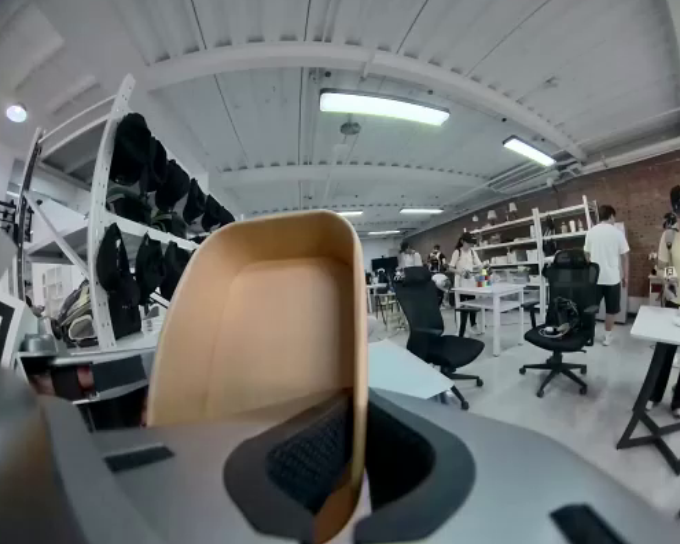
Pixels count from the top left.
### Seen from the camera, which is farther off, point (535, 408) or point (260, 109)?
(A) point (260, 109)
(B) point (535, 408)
(A)

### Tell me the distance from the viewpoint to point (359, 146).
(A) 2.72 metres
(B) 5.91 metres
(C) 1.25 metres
(A)

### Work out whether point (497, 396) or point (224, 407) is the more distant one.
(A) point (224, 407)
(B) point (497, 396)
(B)

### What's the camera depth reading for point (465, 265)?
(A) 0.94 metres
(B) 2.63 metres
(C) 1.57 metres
(B)

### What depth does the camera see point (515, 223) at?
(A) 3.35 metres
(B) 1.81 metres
(A)

